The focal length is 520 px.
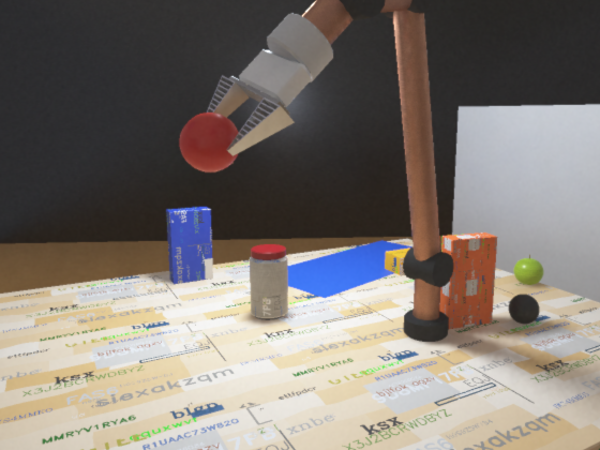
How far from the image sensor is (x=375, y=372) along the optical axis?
797 millimetres

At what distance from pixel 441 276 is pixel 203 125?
505mm

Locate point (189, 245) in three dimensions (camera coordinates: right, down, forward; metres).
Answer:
(-0.256, 0.048, 1.238)

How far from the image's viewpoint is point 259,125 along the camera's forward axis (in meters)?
0.568

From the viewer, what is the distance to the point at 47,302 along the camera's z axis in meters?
1.136

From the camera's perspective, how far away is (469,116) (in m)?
1.630

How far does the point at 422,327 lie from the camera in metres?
0.890

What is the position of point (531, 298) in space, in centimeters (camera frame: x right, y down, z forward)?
(43.8, 13.9, 94.7)

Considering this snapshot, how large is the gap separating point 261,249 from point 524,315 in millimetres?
511

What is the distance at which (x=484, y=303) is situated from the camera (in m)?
0.958

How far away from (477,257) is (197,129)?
1.930 feet

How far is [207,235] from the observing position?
125.1 cm

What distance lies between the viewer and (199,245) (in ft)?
4.096

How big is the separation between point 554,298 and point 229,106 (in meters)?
0.845

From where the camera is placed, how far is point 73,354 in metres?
0.892

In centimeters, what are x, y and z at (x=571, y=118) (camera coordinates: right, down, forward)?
(71.2, -28.0, 129.7)

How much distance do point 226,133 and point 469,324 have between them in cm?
62.1

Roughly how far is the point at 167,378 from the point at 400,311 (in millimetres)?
470

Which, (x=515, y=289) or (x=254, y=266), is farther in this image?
(x=515, y=289)
